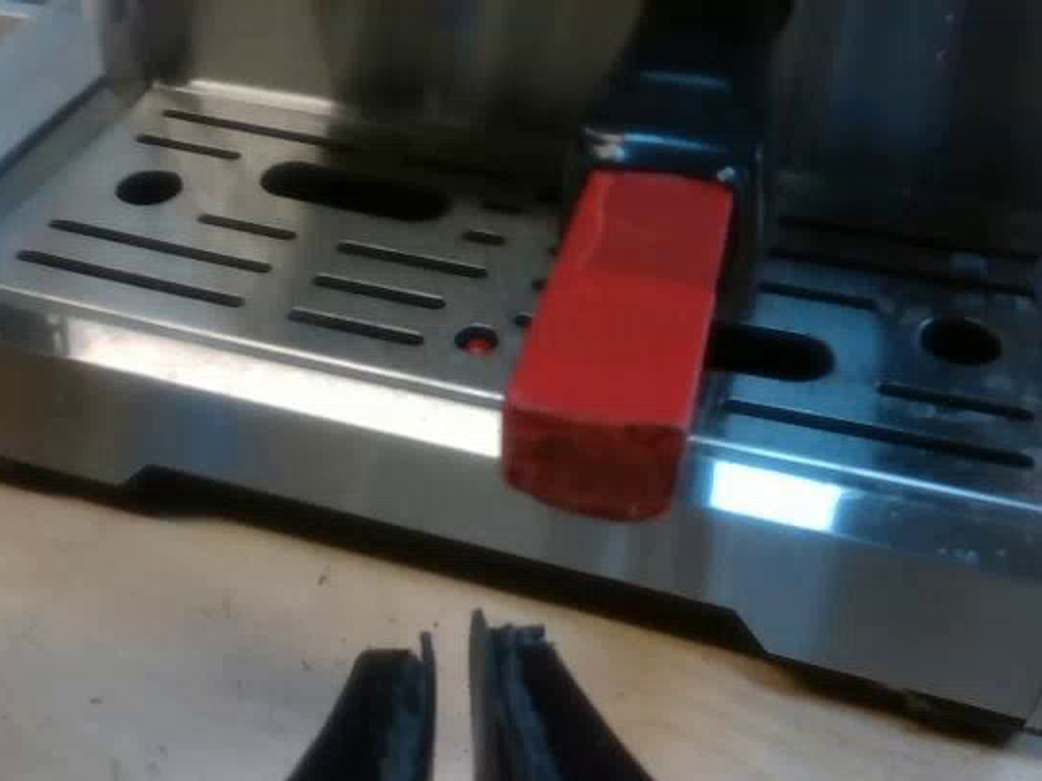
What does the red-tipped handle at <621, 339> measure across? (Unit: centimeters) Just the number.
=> 2.2
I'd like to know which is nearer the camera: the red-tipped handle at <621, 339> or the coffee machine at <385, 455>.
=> red-tipped handle
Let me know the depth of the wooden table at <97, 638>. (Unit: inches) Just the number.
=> 11.7
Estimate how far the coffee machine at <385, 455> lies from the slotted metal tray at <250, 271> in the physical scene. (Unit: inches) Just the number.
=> 2.8
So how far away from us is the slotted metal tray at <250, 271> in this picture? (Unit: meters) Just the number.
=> 0.314
